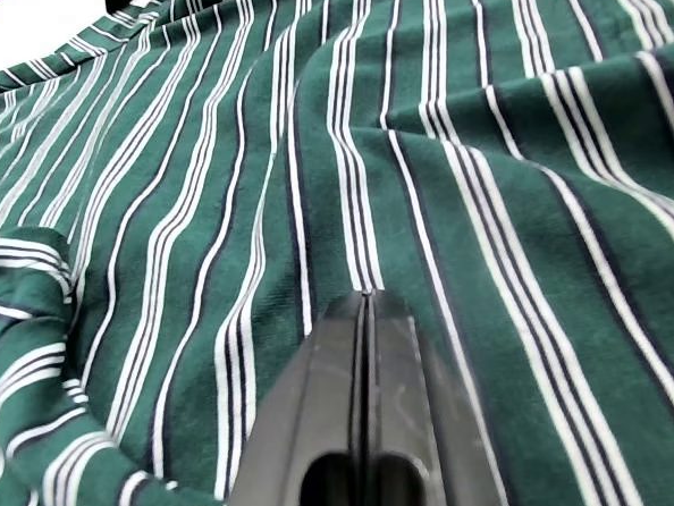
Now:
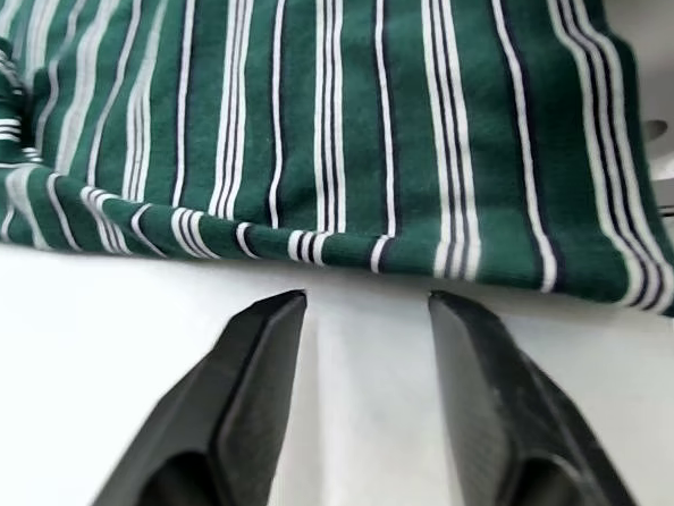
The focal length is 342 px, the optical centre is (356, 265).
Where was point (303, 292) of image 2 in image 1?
moved
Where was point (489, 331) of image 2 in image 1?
on the gripper
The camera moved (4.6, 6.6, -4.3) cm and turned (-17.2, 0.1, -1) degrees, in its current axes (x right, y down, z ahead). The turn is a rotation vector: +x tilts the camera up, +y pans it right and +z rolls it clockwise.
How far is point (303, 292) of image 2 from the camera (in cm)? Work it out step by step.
Same point in image 1: it moved, so can't triangulate
Depth by eye ≈ 8.9 cm
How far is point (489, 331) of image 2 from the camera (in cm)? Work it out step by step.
Same point in image 1: it moves with the camera, so can't triangulate
Depth by eye ≈ 7.0 cm
